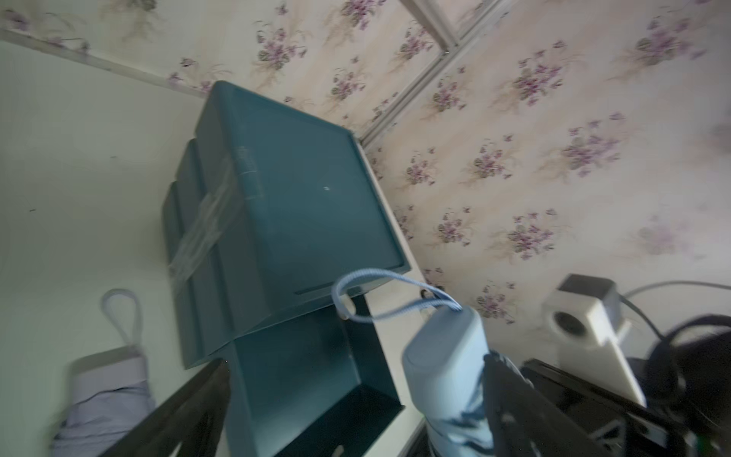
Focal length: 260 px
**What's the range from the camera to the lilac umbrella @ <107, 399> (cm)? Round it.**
Its depth is about 23 centimeters.

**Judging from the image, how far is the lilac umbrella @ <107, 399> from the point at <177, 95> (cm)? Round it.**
The distance is about 46 centimeters.

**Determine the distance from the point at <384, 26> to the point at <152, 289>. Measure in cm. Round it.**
69 centimeters or so.

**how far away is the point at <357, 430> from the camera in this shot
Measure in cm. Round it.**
31 centimeters, roughly.

